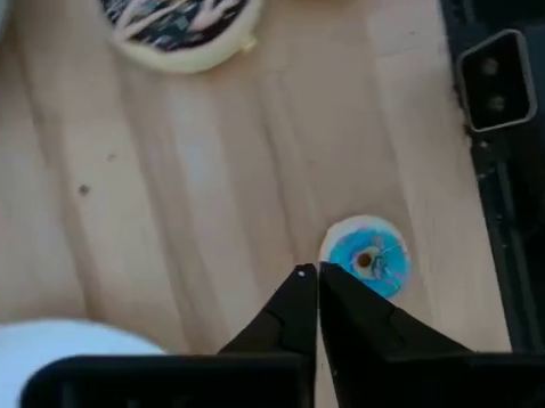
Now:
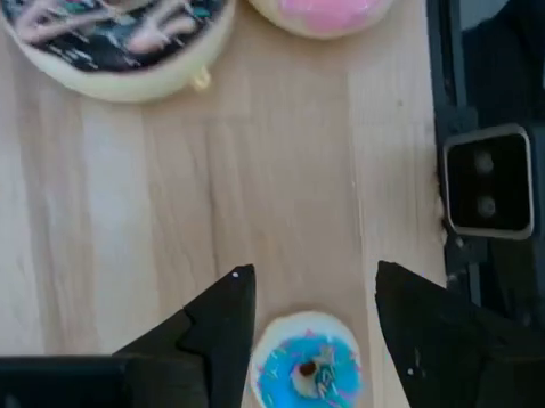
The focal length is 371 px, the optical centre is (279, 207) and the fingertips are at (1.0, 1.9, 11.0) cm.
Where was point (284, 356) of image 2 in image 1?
[343, 247]
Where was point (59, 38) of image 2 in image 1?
[142, 32]
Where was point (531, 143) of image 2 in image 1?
[526, 39]
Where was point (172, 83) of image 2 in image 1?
[228, 49]
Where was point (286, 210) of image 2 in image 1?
[330, 139]
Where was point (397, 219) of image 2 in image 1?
[424, 132]
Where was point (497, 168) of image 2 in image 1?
[500, 68]
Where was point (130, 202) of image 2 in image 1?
[209, 150]
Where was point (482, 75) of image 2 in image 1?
out of view
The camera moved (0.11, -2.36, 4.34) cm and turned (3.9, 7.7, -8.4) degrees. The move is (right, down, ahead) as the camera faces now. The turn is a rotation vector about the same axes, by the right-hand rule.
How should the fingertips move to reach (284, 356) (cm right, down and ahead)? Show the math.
Same point in image 1: (343, 247)
Lens distortion: small
With the camera's turn undone = (343, 247) rotated by (-3.9, -7.7, 8.4) degrees = (285, 277)
Disparity in y = 277 − 356 = -79 px
Pixels from centre = 277 − 207 = 70 px
Depth = (focal length × move down − pixels from centre × move ahead) / disparity = (371 × (-2.36) − 70 × 4.34) / (-79) = (-875.56 − 303.8) / (-79) = -1179.36 / (-79) = 14.9 cm
Right of the camera = (x − centre x) × depth / focal length = (284 − 279) × 14.9 / 371 = 0.2 cm
Down from the camera = (y − centre y) × depth / focal length = (356 − 207) × 14.9 / 371 = 6.0 cm
Offset = (right, down, depth) − fingertips = (0.2, 6.0, 14.9) − (1.0, 1.9, 11.0) = (-0.8, 4.1, 3.9) cm
Between the fingers? no
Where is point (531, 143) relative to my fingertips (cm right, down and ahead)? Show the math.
Same point in image 1: (526, 39)
Lens distortion: small
With the camera's turn undone = (526, 39) rotated by (-3.9, -7.7, 8.4) degrees = (472, 110)
Disparity in x = 472 − 531 = -59 px
Pixels from centre = 472 − 279 = 193 px
Depth = (focal length × move right − pixels from centre × move ahead) / disparity = (371 × 0.11 − 193 × 4.34) / (-59) = (40.81 − 837.62) / (-59) = -796.81 / (-59) = 13.5 cm
Right of the camera = (x − centre x) × depth / focal length = (531 − 279) × 13.5 / 371 = 9.2 cm
Down from the camera = (y − centre y) × depth / focal length = (143 − 207) × 13.5 / 371 = -2.3 cm
Offset = (right, down, depth) − fingertips = (9.2, -2.3, 13.5) − (1.0, 1.9, 11.0) = (8.2, -4.2, 2.5) cm
Between the fingers? no
